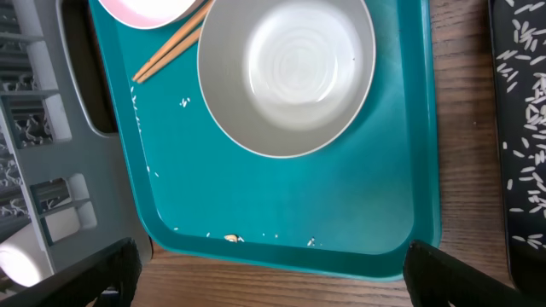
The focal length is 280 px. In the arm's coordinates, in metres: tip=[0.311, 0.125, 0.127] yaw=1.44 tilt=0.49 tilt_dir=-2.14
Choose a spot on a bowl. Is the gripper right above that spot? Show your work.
Bowl: pixel (287, 51)
Going straight down, the gripper lands at: (346, 162)
Error right in the image ~ -0.049 m
Error up in the image ~ 0.083 m
Image right, in the arm's axes = (cos(yaw), sin(yaw)) = (cos(1.44), sin(1.44)) = (0.130, 0.991)
Image up, in the arm's axes = (-sin(yaw), cos(yaw)) = (-0.991, 0.130)
Move = error right * image right + error up * image up = -0.049 * (0.130, 0.991) + 0.083 * (-0.991, 0.130) = (-0.089, -0.038) m
New position = tip + move = (0.311, 0.125) + (-0.089, -0.038) = (0.222, 0.087) m
Distance to move = sqrt((-0.089)**2 + (-0.038)**2) = 0.097 m
Lined up (within 0.02 m)? 0.097 >= 0.02, so no
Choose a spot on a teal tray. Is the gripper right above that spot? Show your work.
Teal tray: pixel (350, 195)
Going straight down, the gripper lands at: (346, 162)
Error right in the image ~ 0.004 m
Error up in the image ~ -0.026 m
Image right, in the arm's axes = (cos(yaw), sin(yaw)) = (cos(1.44), sin(1.44)) = (0.130, 0.991)
Image up, in the arm's axes = (-sin(yaw), cos(yaw)) = (-0.991, 0.130)
Move = error right * image right + error up * image up = 0.004 * (0.130, 0.991) + (-0.026) * (-0.991, 0.130) = (0.026, 0.001) m
New position = tip + move = (0.311, 0.125) + (0.026, 0.001) = (0.337, 0.126) m
Distance to move = sqrt(0.026**2 + 0.001**2) = 0.026 m
Lined up (within 0.02 m)? 0.026 >= 0.02, so no
